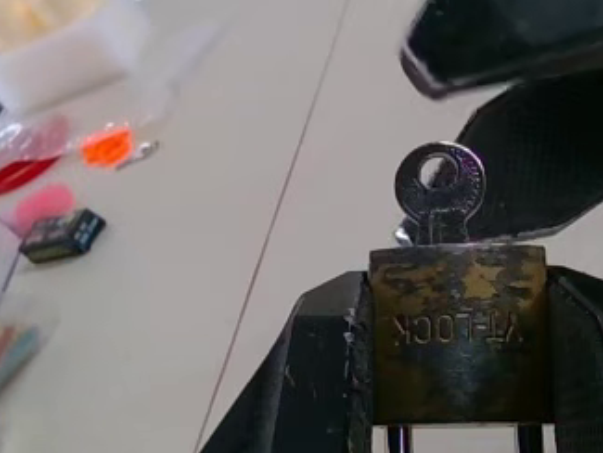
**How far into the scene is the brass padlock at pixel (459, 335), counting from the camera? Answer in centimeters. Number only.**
9.0

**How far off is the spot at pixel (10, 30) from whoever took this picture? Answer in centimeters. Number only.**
61.6

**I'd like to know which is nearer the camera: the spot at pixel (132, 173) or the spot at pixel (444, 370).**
spot at pixel (444, 370)

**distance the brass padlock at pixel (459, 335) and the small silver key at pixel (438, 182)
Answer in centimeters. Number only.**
2.3

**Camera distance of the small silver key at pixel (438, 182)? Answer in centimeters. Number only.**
10.2

